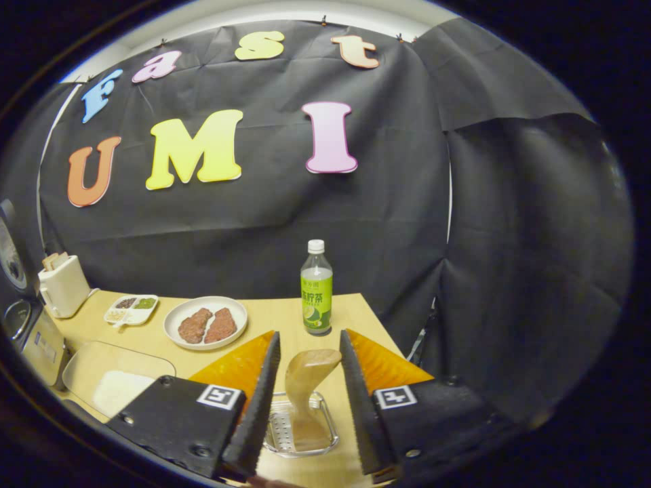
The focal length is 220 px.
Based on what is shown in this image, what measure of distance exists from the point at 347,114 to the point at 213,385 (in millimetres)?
791

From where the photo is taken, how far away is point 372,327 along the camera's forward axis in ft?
1.461

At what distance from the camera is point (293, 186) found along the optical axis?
2.121 feet

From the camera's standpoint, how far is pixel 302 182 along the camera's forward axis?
64.9cm

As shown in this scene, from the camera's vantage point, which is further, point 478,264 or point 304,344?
point 478,264

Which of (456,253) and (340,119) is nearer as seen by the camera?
(340,119)

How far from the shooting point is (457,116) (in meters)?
0.555

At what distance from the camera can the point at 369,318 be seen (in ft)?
1.574

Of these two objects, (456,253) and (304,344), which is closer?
(304,344)

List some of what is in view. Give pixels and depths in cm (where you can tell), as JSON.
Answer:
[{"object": "white plate", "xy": [206, 324], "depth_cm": 41.2}, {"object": "clear tray", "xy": [97, 359]}, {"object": "wooden spoon", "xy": [308, 390]}, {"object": "green bottle", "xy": [316, 288], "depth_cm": 39.1}, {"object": "rice", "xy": [121, 390]}, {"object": "chopstick holder", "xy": [301, 427]}]

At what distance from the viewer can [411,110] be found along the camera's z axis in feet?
2.050

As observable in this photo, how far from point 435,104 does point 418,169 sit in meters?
0.357

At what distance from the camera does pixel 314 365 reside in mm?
109

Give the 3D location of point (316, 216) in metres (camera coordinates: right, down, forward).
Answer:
(-0.028, -0.098, 0.686)

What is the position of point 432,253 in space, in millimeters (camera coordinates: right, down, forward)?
(407, 37, 758)

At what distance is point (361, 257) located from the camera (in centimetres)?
73.7

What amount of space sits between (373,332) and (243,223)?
20.04 inches

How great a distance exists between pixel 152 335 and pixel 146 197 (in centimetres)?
50.8
